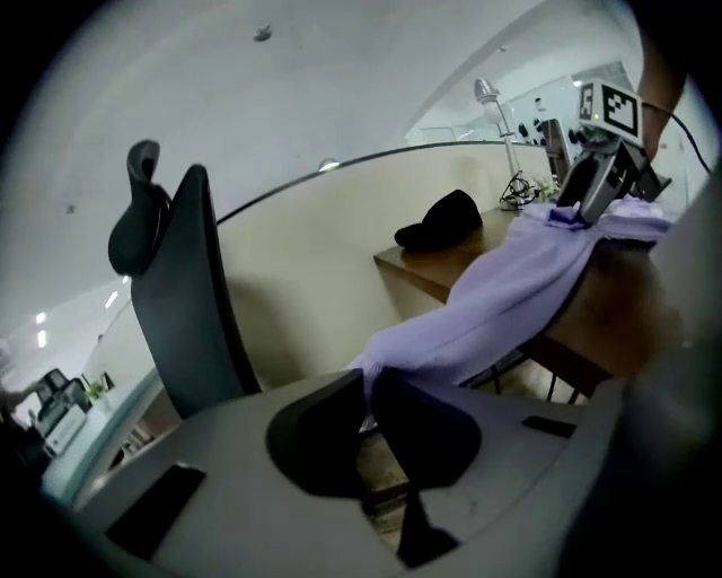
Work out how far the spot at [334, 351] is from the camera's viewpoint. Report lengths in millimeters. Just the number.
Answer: 512
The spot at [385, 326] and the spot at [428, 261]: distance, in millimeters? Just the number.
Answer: 303
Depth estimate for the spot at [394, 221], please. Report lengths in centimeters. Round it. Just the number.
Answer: 46
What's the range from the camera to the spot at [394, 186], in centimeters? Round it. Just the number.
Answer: 44
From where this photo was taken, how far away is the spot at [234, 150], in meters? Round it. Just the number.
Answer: 0.62
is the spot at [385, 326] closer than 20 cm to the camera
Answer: No.
